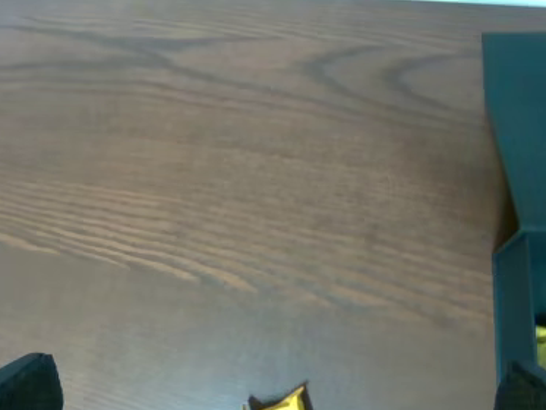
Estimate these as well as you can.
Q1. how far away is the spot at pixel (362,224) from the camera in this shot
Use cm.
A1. About 45.9 centimetres.

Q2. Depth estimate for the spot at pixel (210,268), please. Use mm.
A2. About 469 millimetres.

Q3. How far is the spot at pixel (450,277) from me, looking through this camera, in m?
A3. About 0.430 metres.

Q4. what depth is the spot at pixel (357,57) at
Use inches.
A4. About 20.5 inches.

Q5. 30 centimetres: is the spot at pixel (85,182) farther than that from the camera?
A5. Yes.

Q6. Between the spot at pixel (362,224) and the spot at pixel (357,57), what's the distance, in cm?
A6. About 19.1 centimetres.

